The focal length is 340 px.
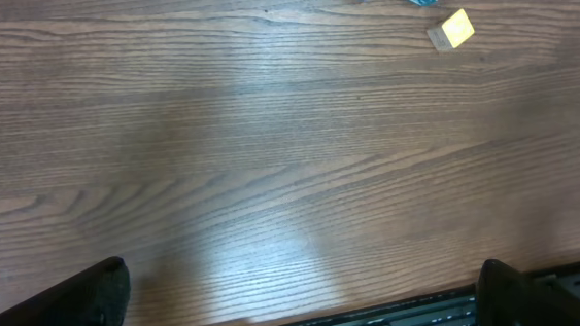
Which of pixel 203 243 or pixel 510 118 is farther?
pixel 510 118

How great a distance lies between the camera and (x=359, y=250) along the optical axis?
419 mm

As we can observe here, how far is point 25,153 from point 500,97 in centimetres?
52.9

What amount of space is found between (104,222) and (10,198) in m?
0.09

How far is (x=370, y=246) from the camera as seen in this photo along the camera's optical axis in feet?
1.38

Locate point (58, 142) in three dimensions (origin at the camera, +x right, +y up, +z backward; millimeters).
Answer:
(-225, 20, -329)

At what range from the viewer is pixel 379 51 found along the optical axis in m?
0.37

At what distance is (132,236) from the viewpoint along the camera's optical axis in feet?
1.19

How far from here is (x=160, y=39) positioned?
32.5cm

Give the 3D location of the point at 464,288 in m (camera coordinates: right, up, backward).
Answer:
(0.245, -0.176, -0.462)

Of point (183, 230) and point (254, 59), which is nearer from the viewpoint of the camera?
point (254, 59)

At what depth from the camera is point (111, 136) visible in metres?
0.34

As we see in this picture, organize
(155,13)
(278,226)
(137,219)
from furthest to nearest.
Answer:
(278,226), (137,219), (155,13)

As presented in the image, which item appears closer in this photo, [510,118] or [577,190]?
[510,118]

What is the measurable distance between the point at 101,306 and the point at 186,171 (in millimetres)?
287

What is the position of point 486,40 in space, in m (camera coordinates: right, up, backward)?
(0.234, 0.146, -0.387)

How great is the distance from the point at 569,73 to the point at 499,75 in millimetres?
106

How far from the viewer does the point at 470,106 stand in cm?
40.3

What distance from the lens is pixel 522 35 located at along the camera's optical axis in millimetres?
394

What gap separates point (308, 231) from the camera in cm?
40.1

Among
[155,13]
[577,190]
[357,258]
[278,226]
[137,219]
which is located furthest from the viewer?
[577,190]

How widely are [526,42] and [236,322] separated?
49.3cm

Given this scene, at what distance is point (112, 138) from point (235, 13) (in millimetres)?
174
